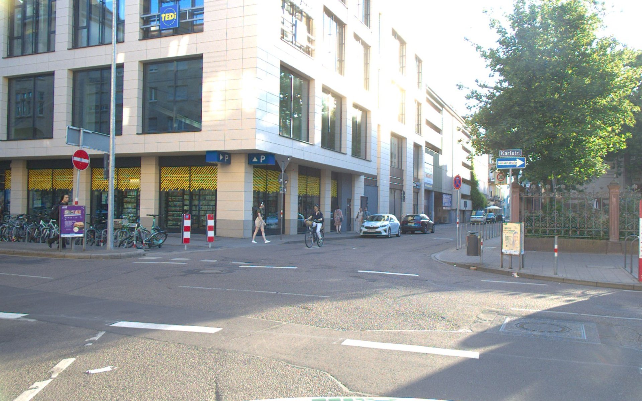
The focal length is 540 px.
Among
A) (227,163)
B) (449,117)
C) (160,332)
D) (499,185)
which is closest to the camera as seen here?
(160,332)

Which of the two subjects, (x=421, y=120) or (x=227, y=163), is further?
(x=421, y=120)

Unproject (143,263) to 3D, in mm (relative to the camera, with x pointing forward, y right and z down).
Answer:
(15099, -5098, 1780)

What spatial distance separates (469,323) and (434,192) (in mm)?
58277

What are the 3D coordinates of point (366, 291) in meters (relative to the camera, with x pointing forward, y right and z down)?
(10.54, 0.79, 1.75)

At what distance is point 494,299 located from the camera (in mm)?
9857

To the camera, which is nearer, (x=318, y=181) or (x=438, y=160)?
(x=318, y=181)

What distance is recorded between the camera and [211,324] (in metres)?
7.22

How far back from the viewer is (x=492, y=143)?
71.3 feet

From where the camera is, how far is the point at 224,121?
24215 mm

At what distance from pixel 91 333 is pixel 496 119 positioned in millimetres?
18532

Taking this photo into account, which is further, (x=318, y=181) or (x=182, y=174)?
(x=318, y=181)

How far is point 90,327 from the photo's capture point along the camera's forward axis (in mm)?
7121

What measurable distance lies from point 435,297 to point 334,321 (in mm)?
2902

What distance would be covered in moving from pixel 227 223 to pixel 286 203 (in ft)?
16.1

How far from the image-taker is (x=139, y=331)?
6797 mm

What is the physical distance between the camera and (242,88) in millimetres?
23859

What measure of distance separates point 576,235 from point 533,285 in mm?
8867

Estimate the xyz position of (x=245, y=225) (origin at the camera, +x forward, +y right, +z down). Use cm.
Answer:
(2523, -378, 124)

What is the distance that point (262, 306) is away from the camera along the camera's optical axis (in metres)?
8.66

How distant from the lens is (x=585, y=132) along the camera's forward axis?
782 inches

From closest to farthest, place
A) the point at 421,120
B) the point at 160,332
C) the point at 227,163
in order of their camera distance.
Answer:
the point at 160,332
the point at 227,163
the point at 421,120

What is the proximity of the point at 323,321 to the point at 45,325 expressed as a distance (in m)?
3.76
